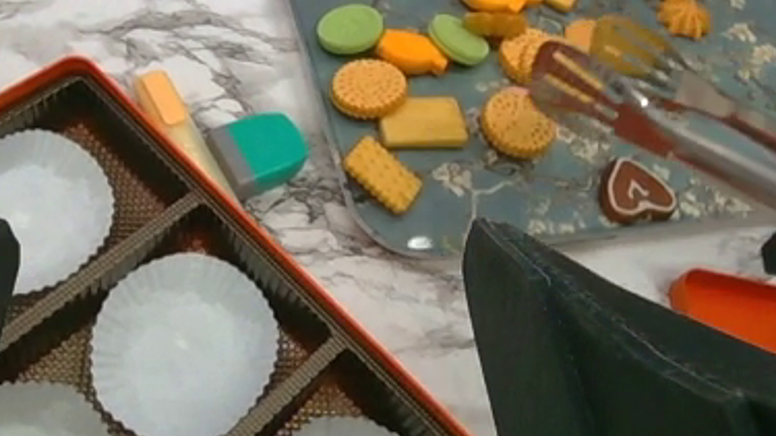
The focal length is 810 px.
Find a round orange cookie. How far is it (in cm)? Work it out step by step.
Pixel: (371, 87)
Opposite edges: (332, 89), (406, 89)
Span in the image = 406 − 332 = 74 px
Real span ≈ 4.7 cm
Depth = focal length × real span ÷ span in the image = 810 × 4.7 ÷ 74 = 51.4 cm
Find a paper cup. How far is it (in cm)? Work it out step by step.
Pixel: (187, 335)
Opposite edges: (124, 425), (239, 273)
Span in the image = √((239 − 124)² + (425 − 273)²) = 191 px
Real span ≈ 9.5 cm
Depth = focal length × real span ÷ span in the image = 810 × 9.5 ÷ 191 = 40.3 cm
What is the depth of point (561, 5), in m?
0.602
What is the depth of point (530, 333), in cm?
11.3
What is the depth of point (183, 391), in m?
0.406
